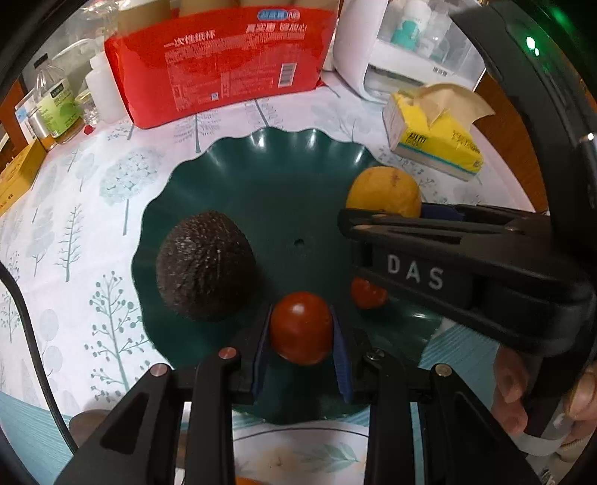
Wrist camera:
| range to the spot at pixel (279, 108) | 259 mm |
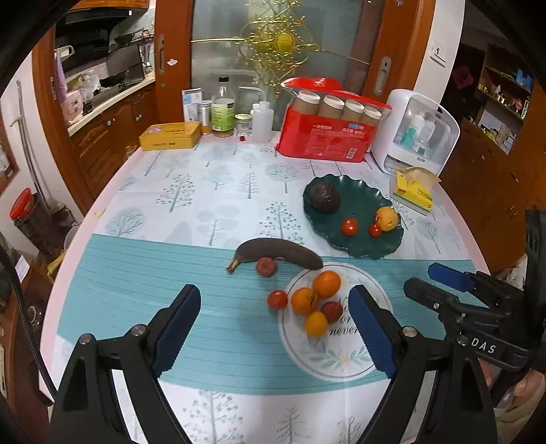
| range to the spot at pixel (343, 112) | 469 mm |
